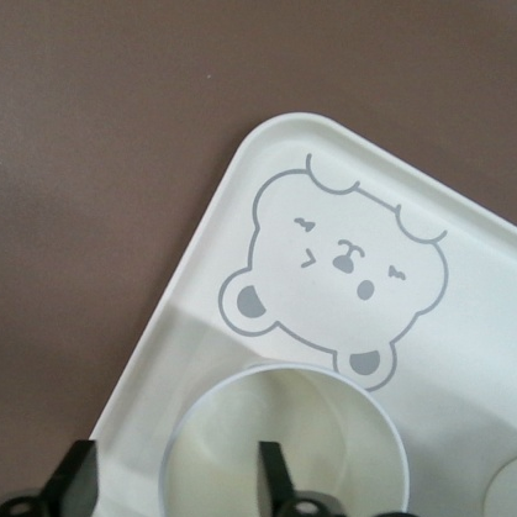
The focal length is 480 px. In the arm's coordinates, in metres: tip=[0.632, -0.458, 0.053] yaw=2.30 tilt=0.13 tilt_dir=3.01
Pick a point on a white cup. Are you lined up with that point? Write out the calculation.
White cup: at (221, 463)
Where the gripper would land: (175, 474)
Error right in the image: about 0.022 m
Error up in the image: about -0.012 m (measured parallel to the ground, though from here the point appears above the landing spot)
Image right, in the arm's axes = (cos(yaw), sin(yaw)) = (cos(2.30), sin(2.30)) = (-0.666, 0.746)
Image up, in the arm's axes = (-sin(yaw), cos(yaw)) = (-0.746, -0.666)
Move = error right * image right + error up * image up = 0.022 * (-0.666, 0.746) + (-0.012) * (-0.746, -0.666) = (-0.006, 0.024) m
Target = tip + move = (0.632, -0.458) + (-0.006, 0.024) = (0.626, -0.434) m
Length of the move = sqrt((-0.006)^2 + 0.024^2) = 0.025 m
Lined up (within 0.02 m)? 0.025 >= 0.02, so no
